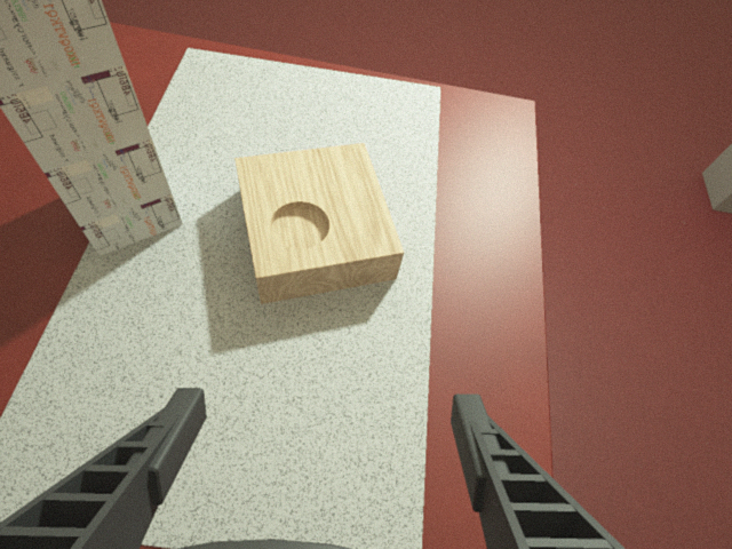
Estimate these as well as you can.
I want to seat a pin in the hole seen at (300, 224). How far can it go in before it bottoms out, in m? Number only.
0.01
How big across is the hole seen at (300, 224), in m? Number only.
0.05
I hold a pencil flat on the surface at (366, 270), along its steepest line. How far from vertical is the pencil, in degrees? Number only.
0
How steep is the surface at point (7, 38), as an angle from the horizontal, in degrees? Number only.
90
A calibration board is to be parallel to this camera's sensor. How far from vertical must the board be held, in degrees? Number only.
58
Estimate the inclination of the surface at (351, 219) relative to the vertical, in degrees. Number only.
90
